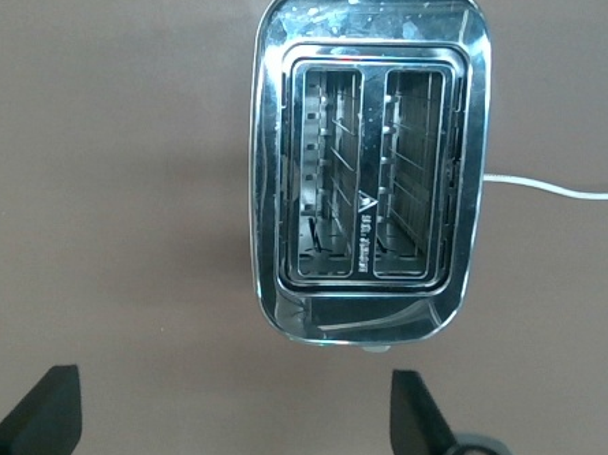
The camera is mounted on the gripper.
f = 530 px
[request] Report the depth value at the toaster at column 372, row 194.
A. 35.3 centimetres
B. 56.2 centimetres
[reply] A
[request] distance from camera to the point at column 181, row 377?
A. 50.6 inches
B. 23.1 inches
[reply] B
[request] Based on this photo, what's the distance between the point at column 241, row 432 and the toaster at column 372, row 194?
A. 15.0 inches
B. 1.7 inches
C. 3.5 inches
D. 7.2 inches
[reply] A
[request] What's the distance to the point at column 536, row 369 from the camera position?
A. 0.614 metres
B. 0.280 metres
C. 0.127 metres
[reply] A
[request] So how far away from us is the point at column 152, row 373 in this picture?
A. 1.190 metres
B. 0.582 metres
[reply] B
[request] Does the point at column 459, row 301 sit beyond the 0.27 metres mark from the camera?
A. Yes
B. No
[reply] A
